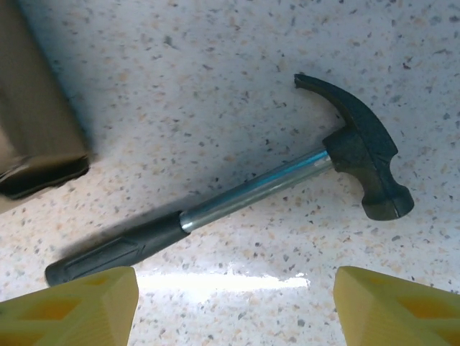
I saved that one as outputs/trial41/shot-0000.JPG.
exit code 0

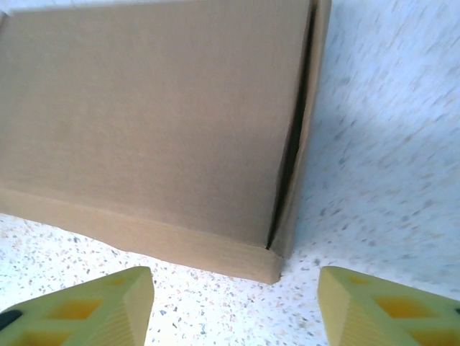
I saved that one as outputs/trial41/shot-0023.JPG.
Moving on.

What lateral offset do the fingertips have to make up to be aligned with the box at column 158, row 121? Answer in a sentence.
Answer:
Taken left-right from the claw, the box at column 158, row 121 is located 0.046 m left.
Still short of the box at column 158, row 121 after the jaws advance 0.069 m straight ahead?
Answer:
Yes.
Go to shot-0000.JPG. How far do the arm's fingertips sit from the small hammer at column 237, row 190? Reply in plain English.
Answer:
Straight-line range from the fingertips to the small hammer at column 237, row 190: 0.039 m.
